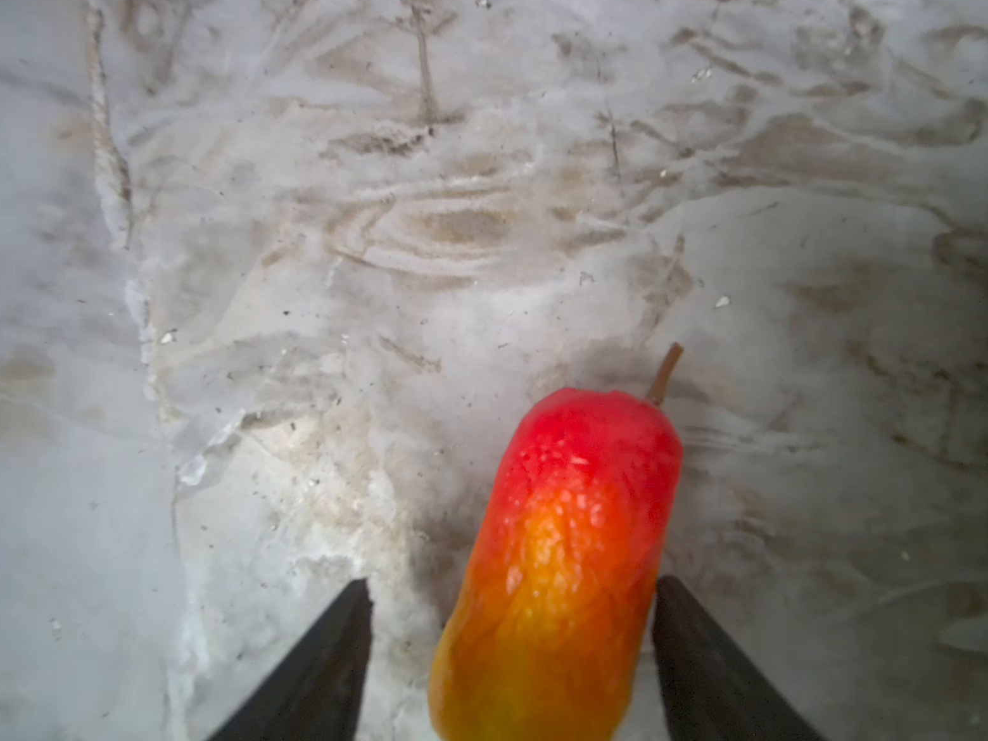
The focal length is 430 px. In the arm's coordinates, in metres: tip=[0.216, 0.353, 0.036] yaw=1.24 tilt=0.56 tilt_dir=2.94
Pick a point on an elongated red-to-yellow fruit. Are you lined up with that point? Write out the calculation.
Elongated red-to-yellow fruit: at (533, 668)
Going straight down, the gripper lands at: (509, 600)
Gap right in the image ~ 0.006 m
Gap up in the image ~ -0.003 m
Image right, in the arm's axes = (cos(yaw), sin(yaw)) = (cos(1.24), sin(1.24)) = (0.325, 0.946)
Image up, in the arm's axes = (-sin(yaw), cos(yaw)) = (-0.946, 0.325)
Move = gap right * image right + gap up * image up = 0.006 * (0.325, 0.946) + (-0.003) * (-0.946, 0.325) = (0.005, 0.005) m
Target = tip + move = (0.216, 0.353) + (0.005, 0.005) = (0.221, 0.358) m
Length of the move = sqrt(0.005**2 + 0.005**2) = 0.007 m
Lined up (within 0.02 m)? 0.007 < 0.02, so yes
